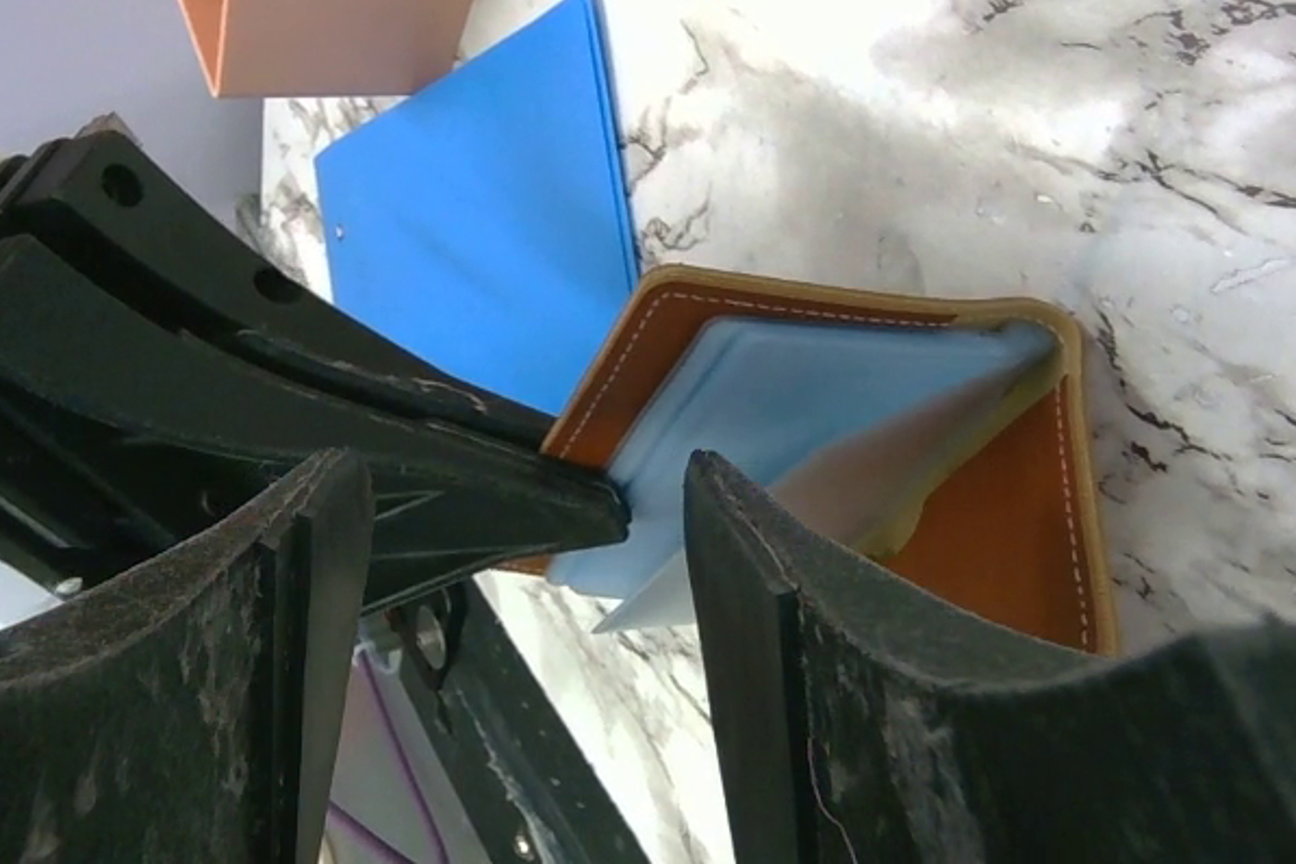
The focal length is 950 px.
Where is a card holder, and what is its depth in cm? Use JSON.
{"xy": [906, 428], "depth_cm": 17.8}
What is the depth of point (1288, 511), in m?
0.144
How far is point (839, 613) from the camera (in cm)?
8.1
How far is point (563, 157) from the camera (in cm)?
29.8
